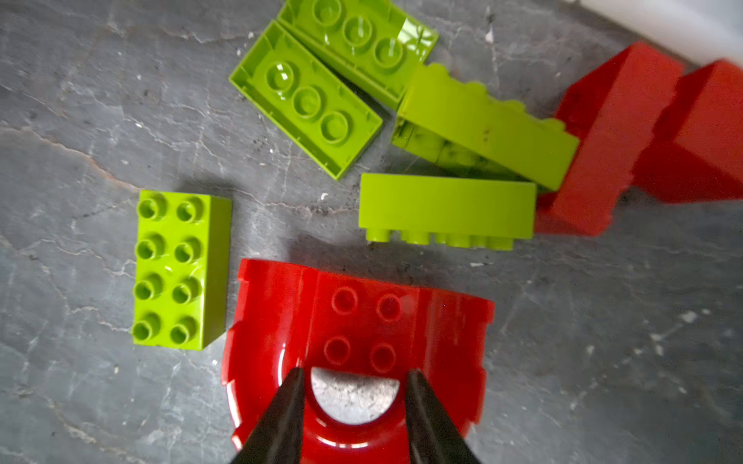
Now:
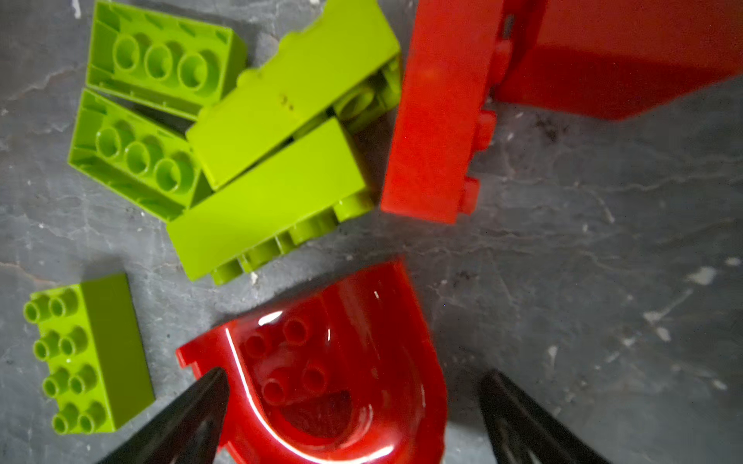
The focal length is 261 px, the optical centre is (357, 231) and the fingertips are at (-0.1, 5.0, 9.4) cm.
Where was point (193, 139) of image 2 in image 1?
[406, 101]
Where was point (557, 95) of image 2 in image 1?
[647, 175]
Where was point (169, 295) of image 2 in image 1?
[276, 233]
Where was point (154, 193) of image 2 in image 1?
[307, 138]
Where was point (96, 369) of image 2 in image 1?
[201, 283]
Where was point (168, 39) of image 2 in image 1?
[367, 15]
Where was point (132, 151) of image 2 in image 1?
[302, 93]
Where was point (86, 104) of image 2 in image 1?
[269, 34]
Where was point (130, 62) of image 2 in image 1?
[327, 18]
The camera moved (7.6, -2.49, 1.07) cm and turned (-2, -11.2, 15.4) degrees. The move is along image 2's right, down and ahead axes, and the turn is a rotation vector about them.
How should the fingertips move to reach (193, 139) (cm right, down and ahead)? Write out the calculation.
Match in image 1: (406, 101)
Lens distortion: small
Corrected for the turn = (406, 101) rotated by (2, 11.2, -15.4) degrees = (421, 67)
Parallax in x = 421 - 193 = 228 px
Pixels from centre = 421 - 357 = 64 px
Depth = (focal length * move right - pixels from centre * move ahead) / parallax = (261 * 7.6 - 64 * 1.07) / 228 = (1983.6 - 68.48) / 228 = 1915.12 / 228 = 8.4 cm
Right of the camera ≈ -5.3 cm
Down from the camera ≈ -2.8 cm
From the fingertips = (right, down, depth) - fingertips = (-5.3, -2.8, 8.4) - (-0.1, 5.0, 9.4) = (-5.2, -7.8, -1.0) cm
Between the fingers? no
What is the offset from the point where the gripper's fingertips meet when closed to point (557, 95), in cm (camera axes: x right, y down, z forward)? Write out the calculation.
Match in image 1: (647, 175)
Lens distortion: small
Corrected for the turn = (647, 175) rotated by (2, 11.2, -15.4) degrees = (762, 40)
Parallax in x = 762 - 557 = 205 px
Pixels from centre = 762 - 357 = 405 px
Depth = (focal length * move right - pixels from centre * move ahead) / parallax = (261 * 7.6 - 405 * 1.07) / 205 = (1983.6 - 433.35) / 205 = 1550.25 / 205 = 7.6 cm
Right of the camera ≈ 5.8 cm
Down from the camera ≈ -3.7 cm
From the fingertips = (right, down, depth) - fingertips = (5.8, -3.7, 7.6) - (-0.1, 5.0, 9.4) = (5.9, -8.7, -1.8) cm
Between the fingers? no
